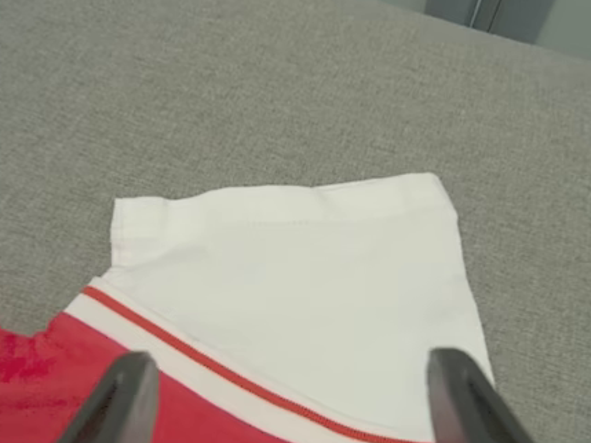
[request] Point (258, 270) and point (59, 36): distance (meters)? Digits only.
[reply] 0.166
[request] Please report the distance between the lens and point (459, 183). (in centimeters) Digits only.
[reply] 29.8
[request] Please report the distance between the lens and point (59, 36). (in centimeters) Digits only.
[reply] 33.4
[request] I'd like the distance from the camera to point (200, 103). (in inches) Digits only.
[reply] 12.3
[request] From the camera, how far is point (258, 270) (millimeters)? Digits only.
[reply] 253
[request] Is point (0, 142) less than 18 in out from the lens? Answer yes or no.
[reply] yes
